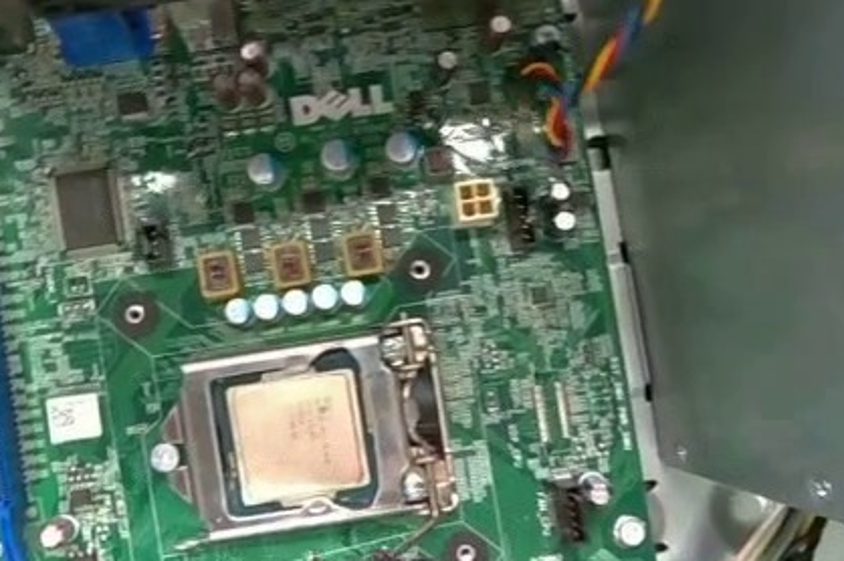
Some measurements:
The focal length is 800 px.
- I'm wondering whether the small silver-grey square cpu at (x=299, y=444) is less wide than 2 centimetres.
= no
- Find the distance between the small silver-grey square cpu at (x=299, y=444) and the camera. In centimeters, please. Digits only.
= 20.2
